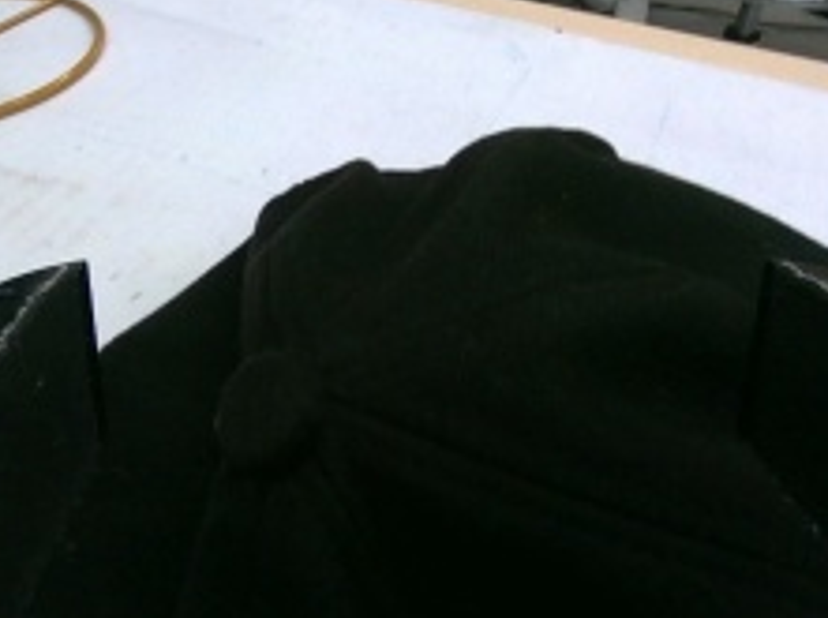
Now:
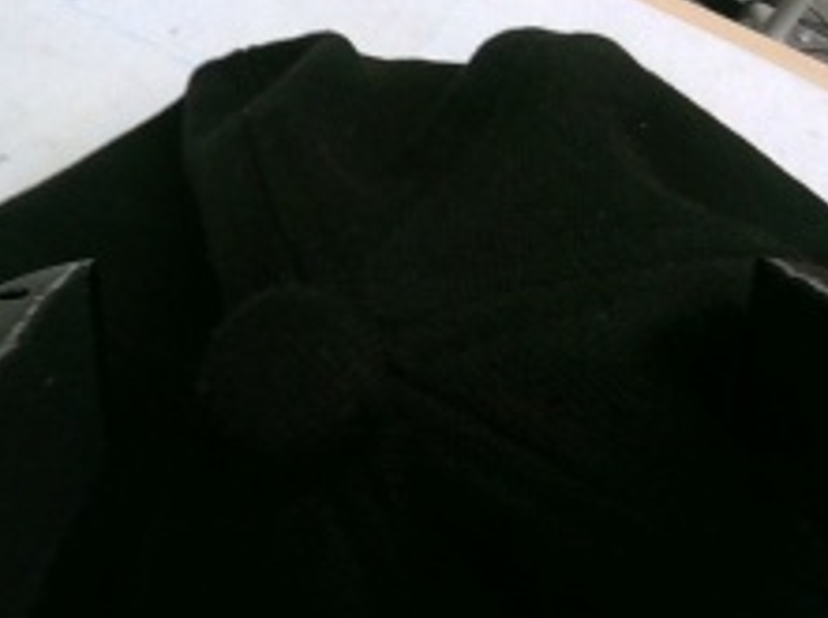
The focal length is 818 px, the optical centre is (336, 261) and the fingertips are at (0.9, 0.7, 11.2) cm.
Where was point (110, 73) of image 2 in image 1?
[215, 214]
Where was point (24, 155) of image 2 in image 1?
[152, 290]
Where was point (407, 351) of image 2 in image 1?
[338, 384]
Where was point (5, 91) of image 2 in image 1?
[137, 242]
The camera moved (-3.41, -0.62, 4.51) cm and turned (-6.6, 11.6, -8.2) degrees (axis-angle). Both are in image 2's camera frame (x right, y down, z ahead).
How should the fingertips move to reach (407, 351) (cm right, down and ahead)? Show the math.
Match in image 1: (338, 384)
Lens distortion: small
Corrected for the turn = (338, 384) rotated by (6.6, -11.6, 8.2) degrees = (160, 278)
Disparity in x = 160 - 407 = -247 px
Pixels from centre = 160 - 336 = -176 px
Depth = (focal length · move right - pixels from centre · move ahead) / disparity = (818 · (-3.41) - (-176) · 4.51) / (-247) = (-2789.38 - (-793.76)) / (-247) = -1995.62 / (-247) = 8.1 cm
Right of the camera = (x - centre x) · depth / focal length = (407 - 336) · 8.1 / 818 = 0.7 cm
Down from the camera = (y - centre y) · depth / focal length = (351 - 261) · 8.1 / 818 = 0.9 cm
From the fingertips = (right, down, depth) - fingertips = (0.7, 0.9, 8.1) - (0.9, 0.7, 11.2) = (-0.2, 0.2, -3.1) cm
Is that point where the fingertips would close? maybe
